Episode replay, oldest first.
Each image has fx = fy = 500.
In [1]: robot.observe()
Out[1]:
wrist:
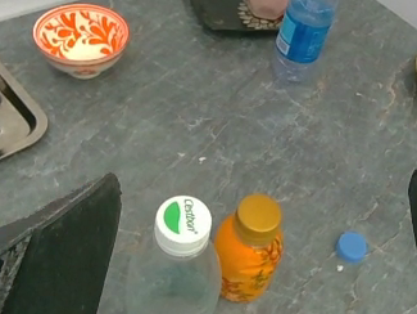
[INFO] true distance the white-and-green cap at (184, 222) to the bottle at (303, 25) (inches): 15.7
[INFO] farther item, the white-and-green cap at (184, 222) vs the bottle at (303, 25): bottle
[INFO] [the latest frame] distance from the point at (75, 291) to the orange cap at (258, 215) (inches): 12.5
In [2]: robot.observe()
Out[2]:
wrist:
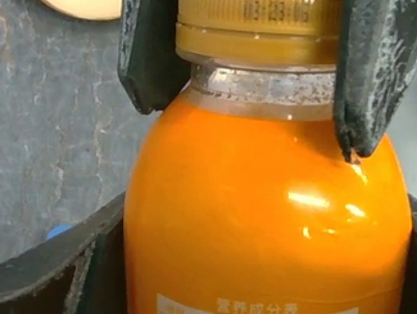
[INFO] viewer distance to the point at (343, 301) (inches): 3.3
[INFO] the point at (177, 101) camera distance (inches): 4.1
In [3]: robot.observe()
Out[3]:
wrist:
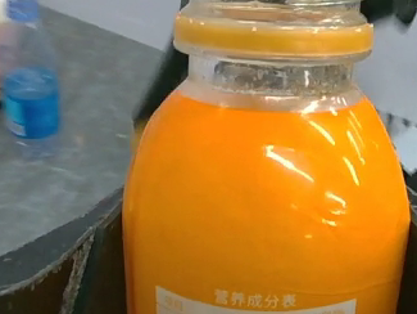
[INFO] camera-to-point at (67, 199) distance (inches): 25.4
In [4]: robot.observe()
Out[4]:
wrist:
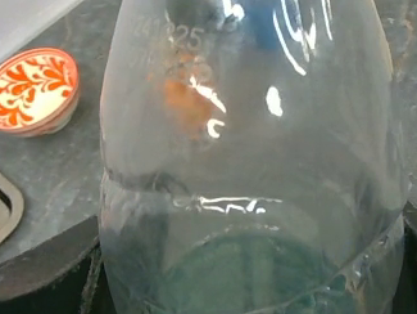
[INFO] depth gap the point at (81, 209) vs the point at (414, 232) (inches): 18.0
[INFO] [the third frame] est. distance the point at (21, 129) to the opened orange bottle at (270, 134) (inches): 23.4
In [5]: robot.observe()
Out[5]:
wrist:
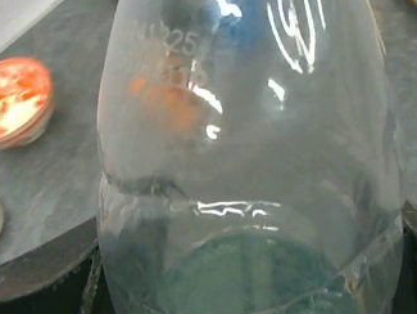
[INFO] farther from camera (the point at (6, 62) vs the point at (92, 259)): point at (6, 62)
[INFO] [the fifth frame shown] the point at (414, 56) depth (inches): 21.6
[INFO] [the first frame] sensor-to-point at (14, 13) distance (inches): 29.6
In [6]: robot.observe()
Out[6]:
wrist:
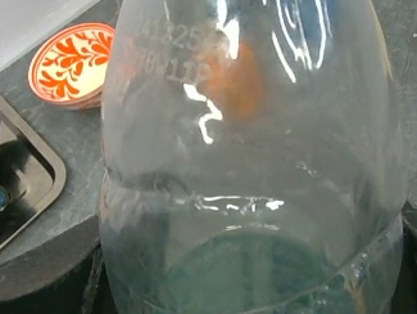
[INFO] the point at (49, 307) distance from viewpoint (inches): 2.8
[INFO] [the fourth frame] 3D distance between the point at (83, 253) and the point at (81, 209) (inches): 18.6
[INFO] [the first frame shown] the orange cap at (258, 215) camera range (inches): 16.9
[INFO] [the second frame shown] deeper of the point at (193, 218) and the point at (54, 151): point at (54, 151)
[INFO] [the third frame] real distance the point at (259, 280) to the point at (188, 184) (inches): 0.8
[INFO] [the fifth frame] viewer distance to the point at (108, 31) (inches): 27.0
